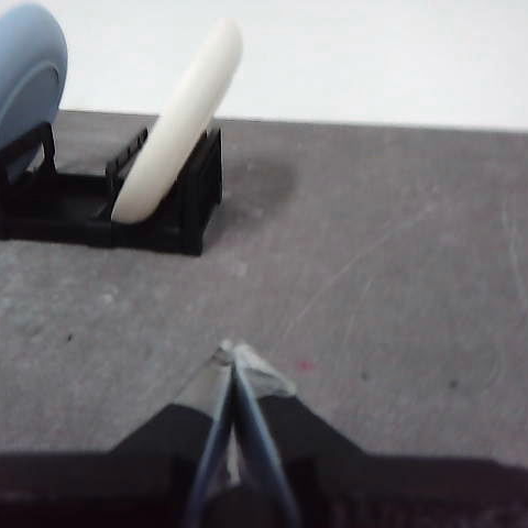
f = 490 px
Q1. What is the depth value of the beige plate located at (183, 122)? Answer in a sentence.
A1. Its depth is about 33.8 cm.

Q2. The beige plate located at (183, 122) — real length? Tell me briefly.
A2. Around 17.1 cm, longest side.

